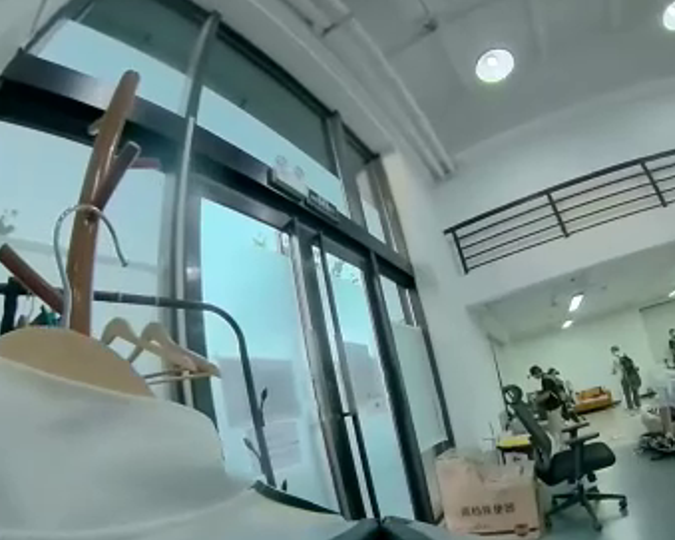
Question: camera to point [514, 230] longer than camera to point [134, 301]?
Answer: Yes

Question: How far into the scene is point [584, 192], counting from the camera? Say it as you would aloud.
Answer: Three hundred fifty-six centimetres

Question: Which is more close to camera, point [574, 449] or point [409, 391]?
Answer: Point [574, 449]

Question: camera to point [445, 228] distance pls
Say it as you would aloud.
Answer: Four hundred sixty-six centimetres

